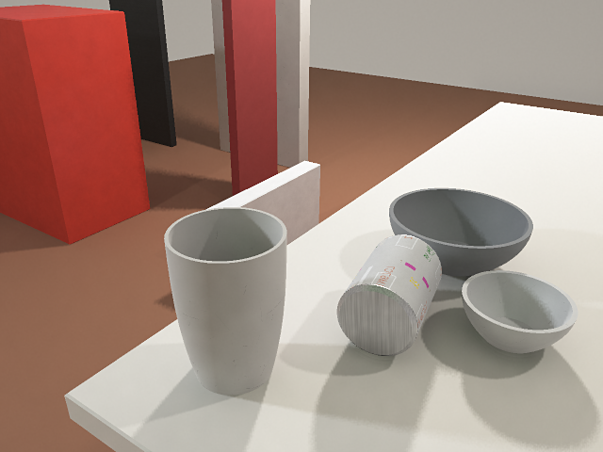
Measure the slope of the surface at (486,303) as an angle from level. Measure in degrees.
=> 54
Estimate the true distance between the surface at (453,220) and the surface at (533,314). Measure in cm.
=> 18.5
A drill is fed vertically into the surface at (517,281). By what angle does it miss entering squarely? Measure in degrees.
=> 77
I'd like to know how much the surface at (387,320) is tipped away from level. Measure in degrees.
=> 90
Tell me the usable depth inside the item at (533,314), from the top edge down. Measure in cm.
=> 3.9
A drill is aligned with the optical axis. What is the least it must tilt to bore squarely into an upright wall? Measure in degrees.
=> 27
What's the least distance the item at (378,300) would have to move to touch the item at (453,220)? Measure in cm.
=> 1.9
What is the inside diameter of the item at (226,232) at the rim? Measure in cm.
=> 8.7
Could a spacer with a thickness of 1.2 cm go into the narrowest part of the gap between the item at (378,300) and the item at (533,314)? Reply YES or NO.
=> YES
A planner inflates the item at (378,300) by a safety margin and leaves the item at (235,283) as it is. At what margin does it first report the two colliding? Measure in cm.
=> 5.5
